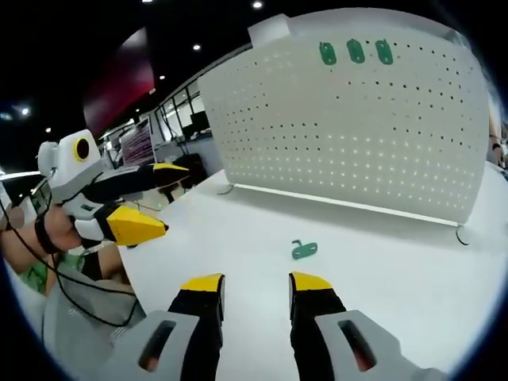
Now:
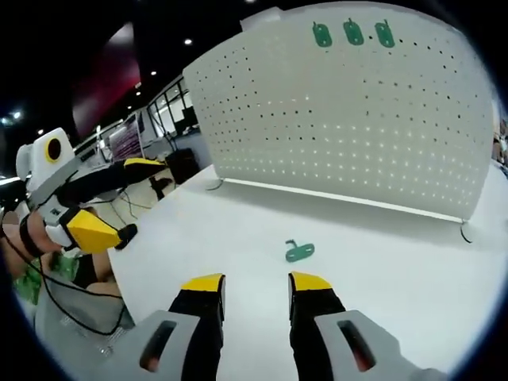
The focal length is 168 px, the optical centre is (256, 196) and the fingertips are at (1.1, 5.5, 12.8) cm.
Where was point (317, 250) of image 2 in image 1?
[320, 249]
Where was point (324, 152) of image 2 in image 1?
[328, 161]
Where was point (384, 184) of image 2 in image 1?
[383, 190]
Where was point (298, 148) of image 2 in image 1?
[305, 157]
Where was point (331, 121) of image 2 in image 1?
[335, 132]
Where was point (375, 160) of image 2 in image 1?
[374, 168]
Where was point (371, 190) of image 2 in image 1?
[370, 196]
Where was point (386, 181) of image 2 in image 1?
[385, 187]
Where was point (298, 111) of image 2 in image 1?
[305, 123]
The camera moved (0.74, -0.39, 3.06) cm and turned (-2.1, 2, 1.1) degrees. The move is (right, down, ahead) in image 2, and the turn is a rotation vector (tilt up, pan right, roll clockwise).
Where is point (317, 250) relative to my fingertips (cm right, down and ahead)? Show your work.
In image 1: (320, 249)
Lens distortion: small
With the camera's turn undone = (320, 249) rotated by (2.1, -2, -1.1) degrees = (314, 241)
Shift in y = 241 − 250 = -9 px, too small to triangulate
Depth ≈ 23.8 cm
Right of the camera ≈ 9.3 cm
Down from the camera ≈ 8.3 cm
Offset = (right, down, depth) − fingertips = (9.3, 8.3, 23.8) − (1.1, 5.5, 12.8) = (8.2, 2.8, 11.0) cm
Between the fingers? no
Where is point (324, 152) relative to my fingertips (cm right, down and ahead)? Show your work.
In image 1: (328, 161)
Lens distortion: small
With the camera's turn undone = (328, 161) rotated by (2.1, -2, -1.1) degrees = (321, 154)
Shift in x = 321 − 324 = -3 px, too small to triangulate
Depth ≈ 28.6 cm
Right of the camera ≈ 12.4 cm
Down from the camera ≈ -8.1 cm
Offset = (right, down, depth) − fingertips = (12.4, -8.1, 28.6) − (1.1, 5.5, 12.8) = (11.3, -13.6, 15.8) cm
Between the fingers? no
